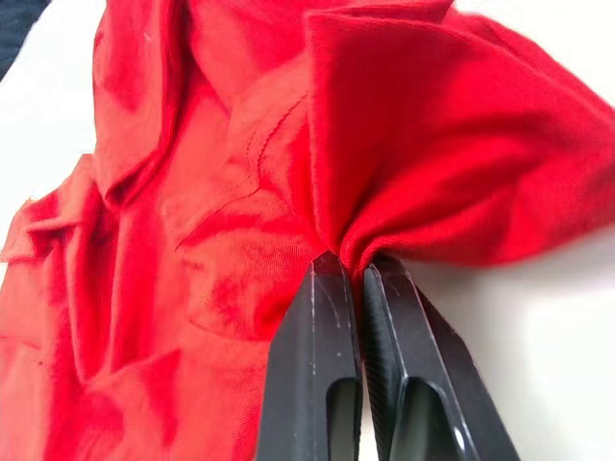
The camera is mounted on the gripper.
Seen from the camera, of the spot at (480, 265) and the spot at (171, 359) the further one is the spot at (171, 359).
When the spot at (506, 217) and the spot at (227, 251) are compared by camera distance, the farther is the spot at (227, 251).
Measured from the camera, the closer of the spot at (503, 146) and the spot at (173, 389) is the spot at (503, 146).
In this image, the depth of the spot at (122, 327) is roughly 15.9 centimetres.
